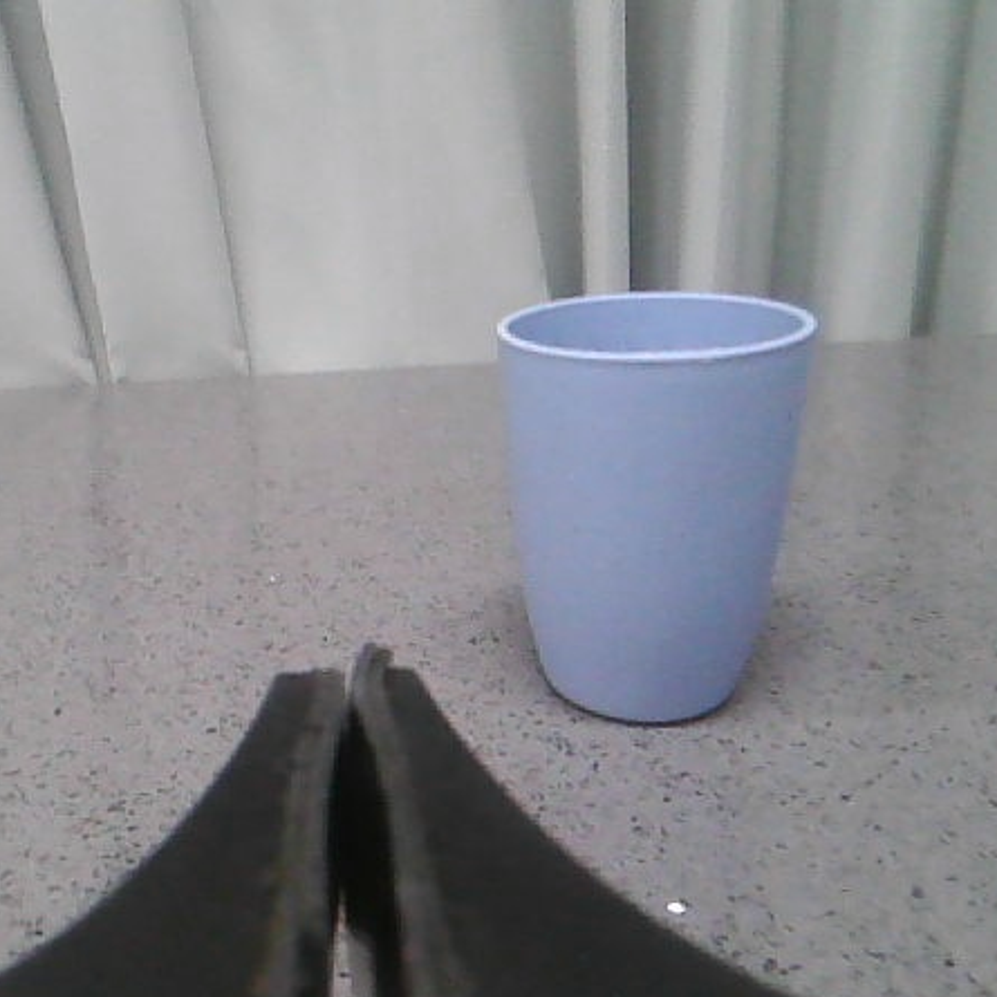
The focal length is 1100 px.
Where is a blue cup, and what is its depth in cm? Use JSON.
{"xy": [657, 402], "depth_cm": 25.1}
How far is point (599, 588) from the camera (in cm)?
28.1
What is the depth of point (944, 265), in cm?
68.9
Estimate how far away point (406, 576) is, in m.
0.40
